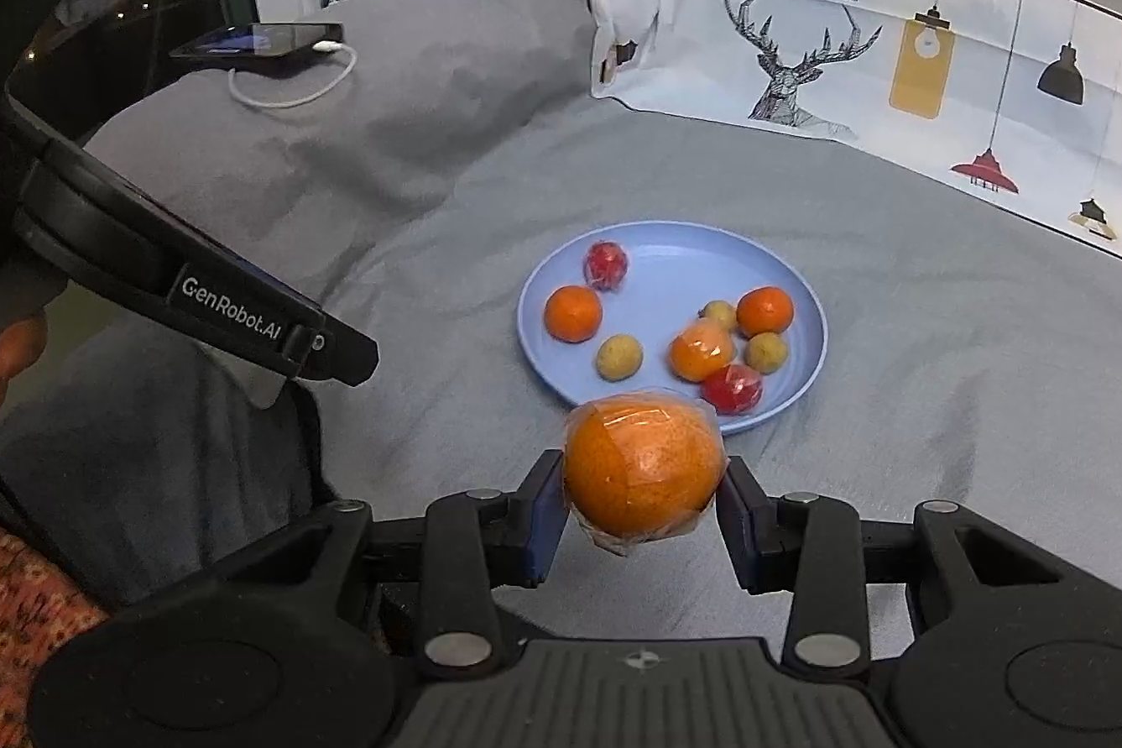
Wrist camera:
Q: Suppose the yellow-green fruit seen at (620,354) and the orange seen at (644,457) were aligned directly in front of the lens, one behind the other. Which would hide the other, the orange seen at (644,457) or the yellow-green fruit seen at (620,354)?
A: The orange.
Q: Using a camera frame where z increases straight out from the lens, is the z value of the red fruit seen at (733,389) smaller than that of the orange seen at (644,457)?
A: No.
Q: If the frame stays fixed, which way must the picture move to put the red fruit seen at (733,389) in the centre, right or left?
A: Left.
